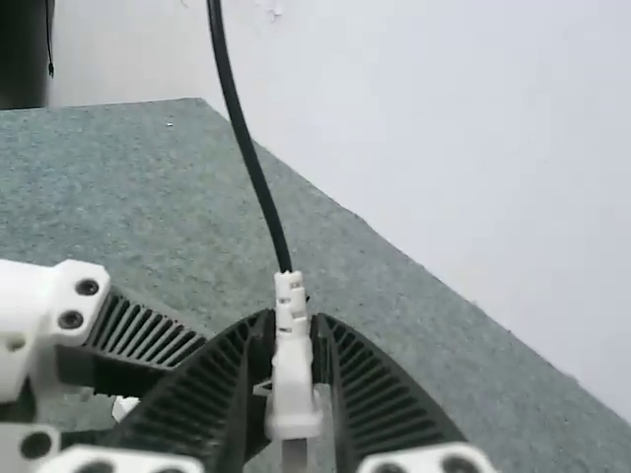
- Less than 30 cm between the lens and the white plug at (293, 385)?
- yep
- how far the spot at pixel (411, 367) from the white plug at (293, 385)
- roughly 33.9 cm
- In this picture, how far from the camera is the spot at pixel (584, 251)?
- roughly 43.9 cm
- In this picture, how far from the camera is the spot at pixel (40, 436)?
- roughly 10.0 cm
